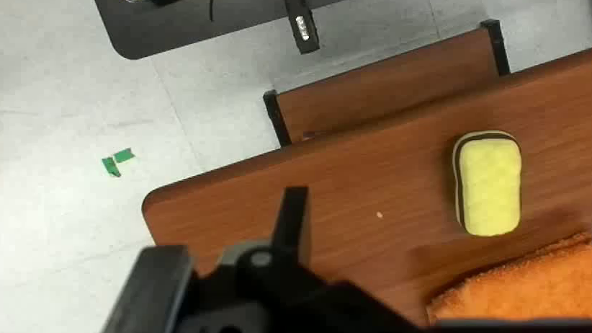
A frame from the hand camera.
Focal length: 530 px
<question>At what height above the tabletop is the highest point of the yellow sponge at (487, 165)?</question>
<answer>4.7cm</answer>
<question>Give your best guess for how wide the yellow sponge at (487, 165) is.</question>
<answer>4.9cm</answer>
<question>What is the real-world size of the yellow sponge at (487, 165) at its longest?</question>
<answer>8.5cm</answer>
